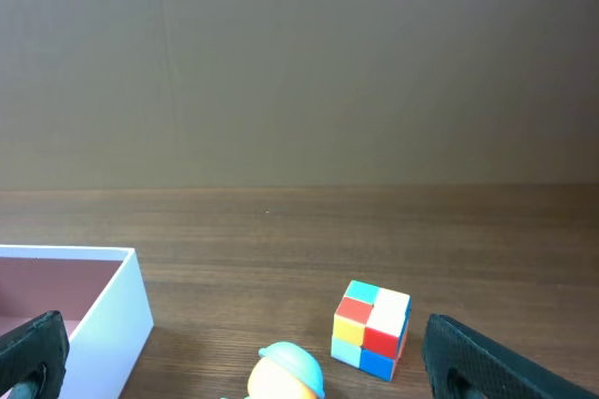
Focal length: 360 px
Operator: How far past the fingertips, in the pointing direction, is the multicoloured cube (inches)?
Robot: roughly 5.6 in
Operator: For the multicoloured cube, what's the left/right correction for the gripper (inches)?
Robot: right 3.7 in
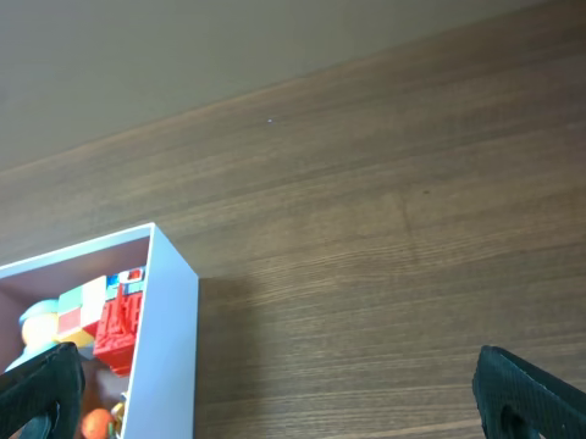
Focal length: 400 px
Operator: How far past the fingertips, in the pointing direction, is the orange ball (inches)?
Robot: roughly 5.2 in
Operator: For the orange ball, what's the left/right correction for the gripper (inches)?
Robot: left 5.5 in
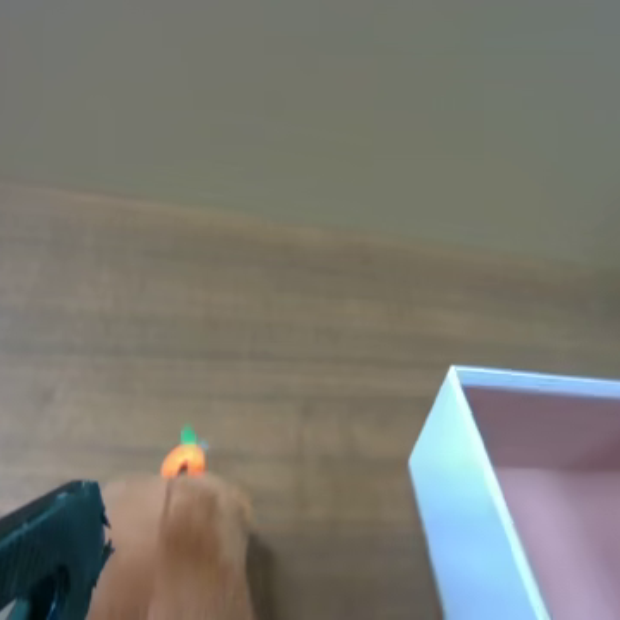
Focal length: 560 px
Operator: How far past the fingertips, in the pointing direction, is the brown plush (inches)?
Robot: roughly 2.7 in
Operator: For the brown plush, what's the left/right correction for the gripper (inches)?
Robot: left 2.9 in
